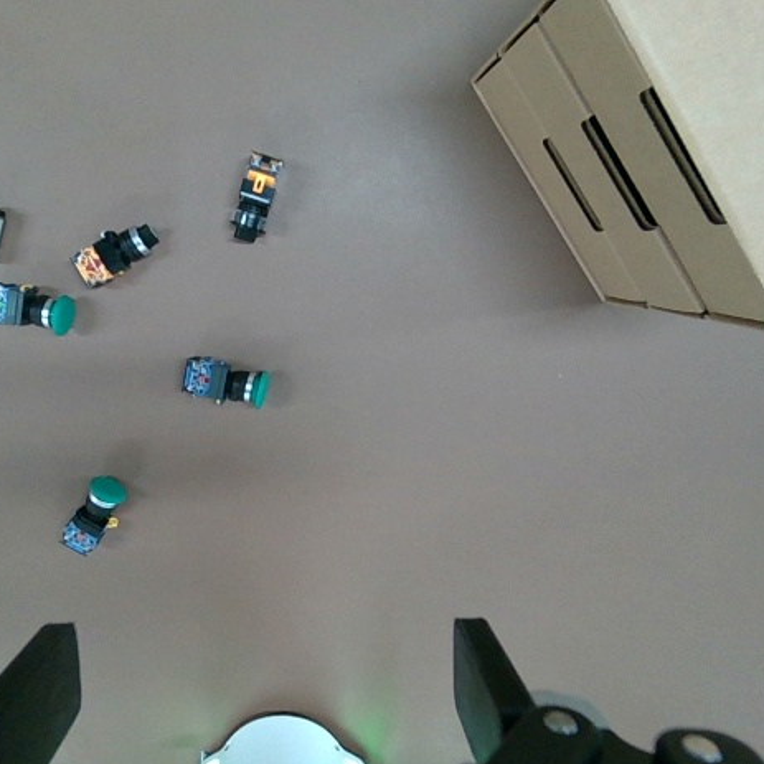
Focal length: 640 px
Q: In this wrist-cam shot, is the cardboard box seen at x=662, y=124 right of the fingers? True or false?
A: True.
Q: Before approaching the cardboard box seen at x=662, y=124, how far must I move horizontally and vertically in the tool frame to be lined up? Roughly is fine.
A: Shift 212 millimetres right and 190 millimetres up.
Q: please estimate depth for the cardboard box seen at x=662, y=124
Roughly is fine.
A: Its depth is about 356 millimetres.
